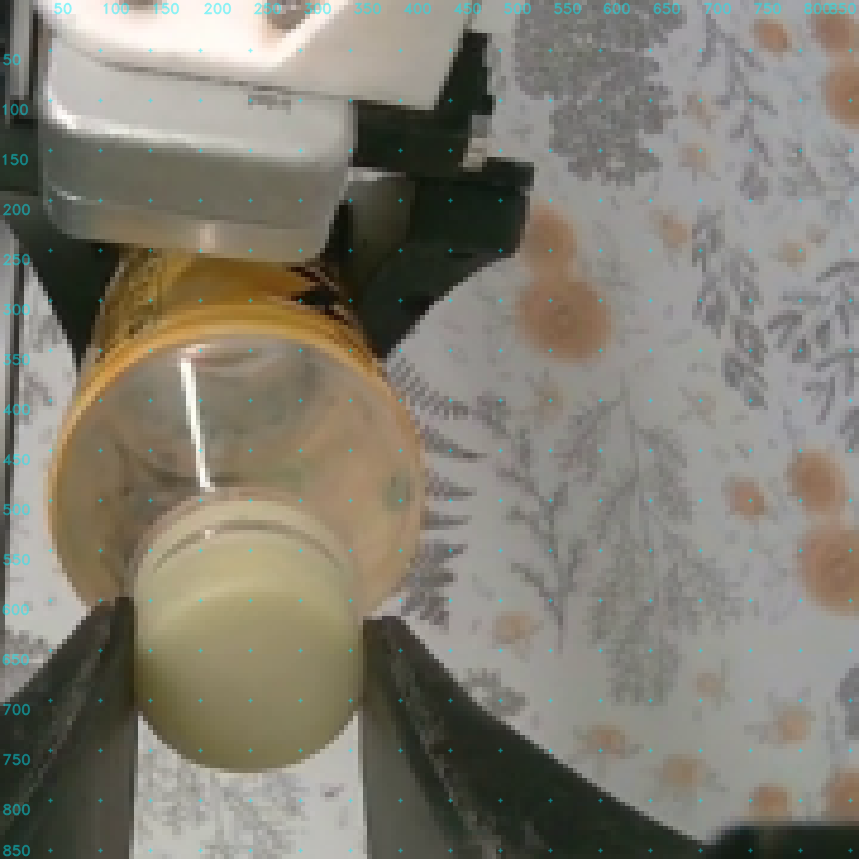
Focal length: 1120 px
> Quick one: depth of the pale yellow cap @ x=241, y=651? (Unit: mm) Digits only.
140
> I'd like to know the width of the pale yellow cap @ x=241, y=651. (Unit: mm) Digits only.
29
